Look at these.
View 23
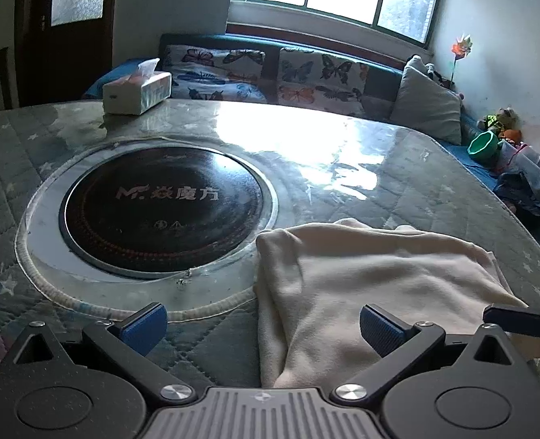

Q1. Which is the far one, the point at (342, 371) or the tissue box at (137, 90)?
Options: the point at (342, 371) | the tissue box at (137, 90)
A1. the tissue box at (137, 90)

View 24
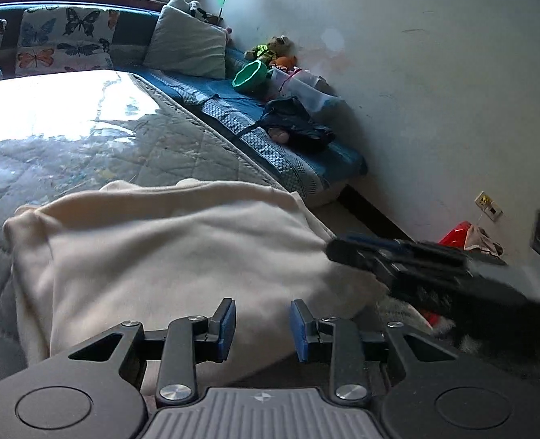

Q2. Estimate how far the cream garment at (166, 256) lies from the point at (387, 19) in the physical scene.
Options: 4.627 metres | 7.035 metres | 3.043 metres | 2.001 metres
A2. 2.001 metres

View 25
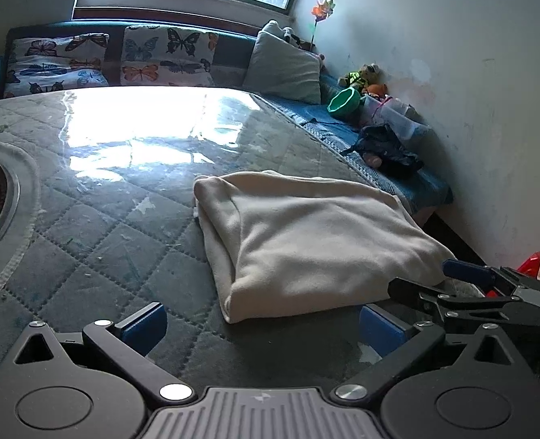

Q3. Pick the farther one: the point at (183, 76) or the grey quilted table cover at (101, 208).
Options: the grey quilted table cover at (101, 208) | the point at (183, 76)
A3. the point at (183, 76)

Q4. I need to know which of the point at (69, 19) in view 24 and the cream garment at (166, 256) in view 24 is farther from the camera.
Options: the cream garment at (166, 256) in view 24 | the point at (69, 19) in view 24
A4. the point at (69, 19) in view 24

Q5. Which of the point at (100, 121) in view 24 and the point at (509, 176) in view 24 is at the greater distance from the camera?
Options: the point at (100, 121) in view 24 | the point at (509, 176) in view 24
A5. the point at (509, 176) in view 24

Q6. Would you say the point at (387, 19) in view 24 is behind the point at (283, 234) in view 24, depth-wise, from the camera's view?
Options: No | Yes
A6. Yes

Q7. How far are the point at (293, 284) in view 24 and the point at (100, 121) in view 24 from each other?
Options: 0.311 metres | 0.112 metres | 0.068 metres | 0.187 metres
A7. 0.311 metres

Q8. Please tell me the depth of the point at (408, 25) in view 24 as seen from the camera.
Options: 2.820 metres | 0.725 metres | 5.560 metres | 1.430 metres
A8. 1.430 metres

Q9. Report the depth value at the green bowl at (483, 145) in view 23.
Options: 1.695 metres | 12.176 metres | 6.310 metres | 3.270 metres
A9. 1.695 metres

